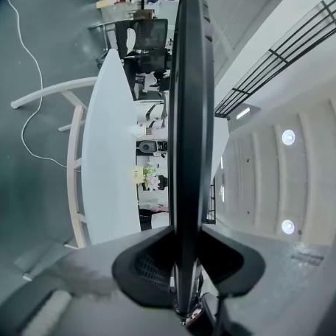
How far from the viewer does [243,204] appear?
532.5 centimetres

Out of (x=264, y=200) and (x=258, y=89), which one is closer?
(x=258, y=89)

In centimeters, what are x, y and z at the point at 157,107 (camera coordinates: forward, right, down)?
(237.9, -25.2, -139.3)

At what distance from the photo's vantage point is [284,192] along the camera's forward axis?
10.001 ft

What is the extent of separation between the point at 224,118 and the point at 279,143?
106.73 inches

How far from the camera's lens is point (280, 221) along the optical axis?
304.7 cm

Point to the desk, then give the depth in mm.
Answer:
[102, 162], 333 mm

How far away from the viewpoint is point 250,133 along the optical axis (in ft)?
15.82

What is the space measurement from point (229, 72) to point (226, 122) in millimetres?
2223

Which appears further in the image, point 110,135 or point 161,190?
point 161,190

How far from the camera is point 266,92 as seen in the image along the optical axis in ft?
7.18

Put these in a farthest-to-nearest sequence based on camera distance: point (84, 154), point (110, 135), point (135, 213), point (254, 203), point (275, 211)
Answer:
1. point (254, 203)
2. point (275, 211)
3. point (135, 213)
4. point (110, 135)
5. point (84, 154)

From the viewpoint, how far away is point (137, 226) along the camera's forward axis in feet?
2.38

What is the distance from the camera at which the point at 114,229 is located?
0.36m

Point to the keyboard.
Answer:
(185,125)

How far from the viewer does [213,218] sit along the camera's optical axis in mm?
4950

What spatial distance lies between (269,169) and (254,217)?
8.698ft

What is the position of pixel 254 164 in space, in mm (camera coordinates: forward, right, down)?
(4737, 4401, -177)

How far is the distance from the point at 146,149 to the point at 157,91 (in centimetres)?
138.9
